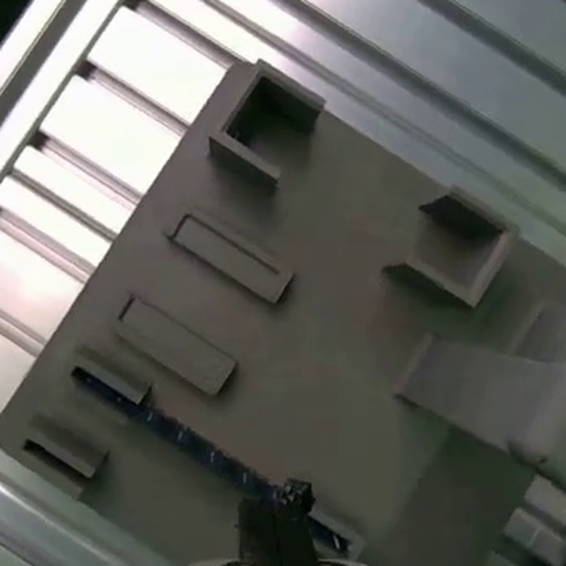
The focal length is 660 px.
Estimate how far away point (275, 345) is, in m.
0.30
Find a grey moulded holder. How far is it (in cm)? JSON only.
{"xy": [461, 245], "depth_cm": 29.6}
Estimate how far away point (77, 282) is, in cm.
30.2
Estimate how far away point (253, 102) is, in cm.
28.1
